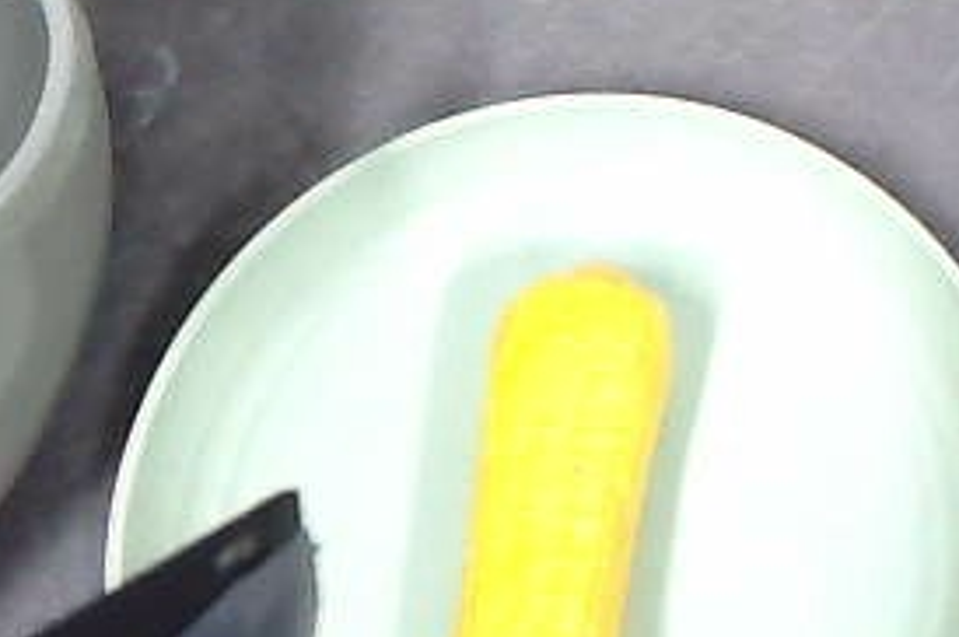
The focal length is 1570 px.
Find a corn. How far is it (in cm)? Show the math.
Location: (544, 586)
Edge pixels: (459, 590), (625, 613)
Size in pixels = √((625 − 459)² + (613 − 590)²) = 168 px
Real size ≈ 3.5 cm
Distance from the camera = focal length × real size ÷ size in pixels = 1570 × 3.5 ÷ 168 = 32.7 cm
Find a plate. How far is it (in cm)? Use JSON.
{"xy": [866, 446], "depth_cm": 36.3}
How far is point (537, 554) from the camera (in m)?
0.32
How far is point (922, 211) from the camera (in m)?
0.39
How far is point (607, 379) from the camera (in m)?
0.34
